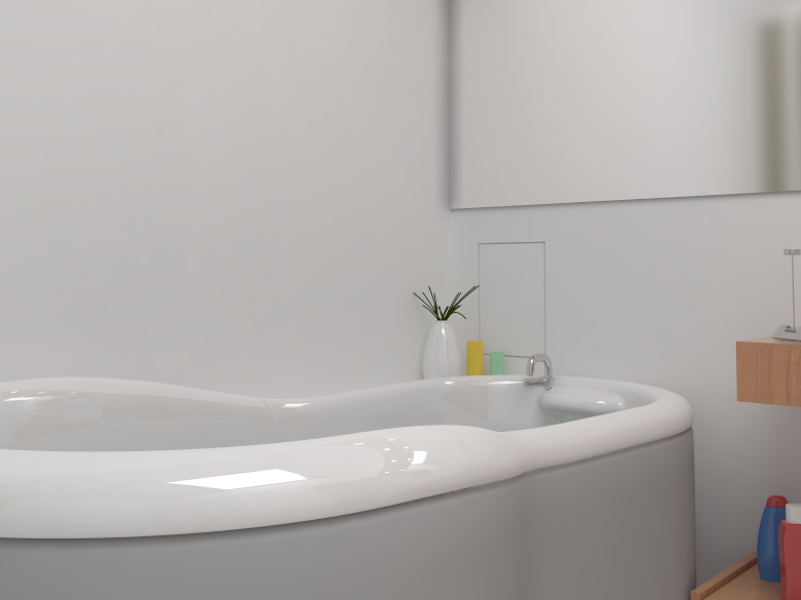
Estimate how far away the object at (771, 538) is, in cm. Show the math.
Endpoints: (773, 495), (767, 580)
Real span ≈ 19.0 cm
Span in the image = √((773 − 767)² + (580 − 495)²) = 85 px
Focal length ≈ 910 px
Distance from the camera = focal length × real span / span in the image = 910 × 19.0 / 85 = 203.4 cm
